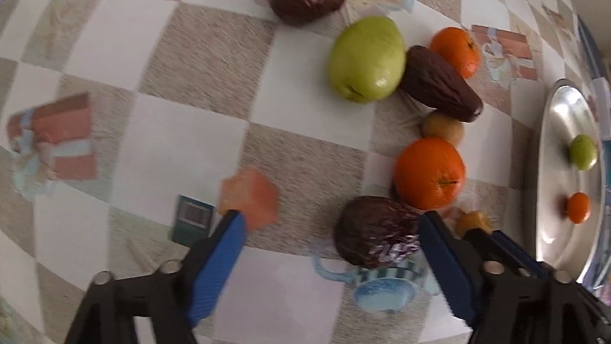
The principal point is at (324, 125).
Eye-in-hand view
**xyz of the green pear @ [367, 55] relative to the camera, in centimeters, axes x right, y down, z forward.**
(1.7, -3.8, 11.5)

